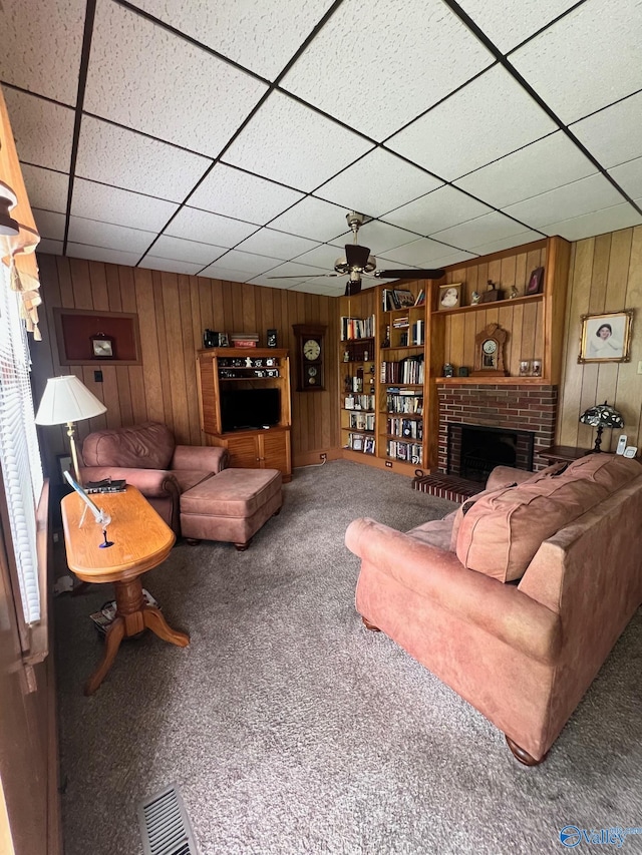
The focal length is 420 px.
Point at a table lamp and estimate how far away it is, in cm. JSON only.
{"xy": [68, 409], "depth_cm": 214.3}
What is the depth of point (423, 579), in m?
1.598
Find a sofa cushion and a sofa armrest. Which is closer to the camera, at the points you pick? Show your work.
Sofa cushion: pixel (130, 447), depth ≈ 310.0 cm
Sofa armrest: pixel (459, 589), depth ≈ 149.9 cm
Depths: 149.9 < 310.0
Closer to the camera: sofa armrest
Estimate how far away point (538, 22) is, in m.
1.393
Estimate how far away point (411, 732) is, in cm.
156.5
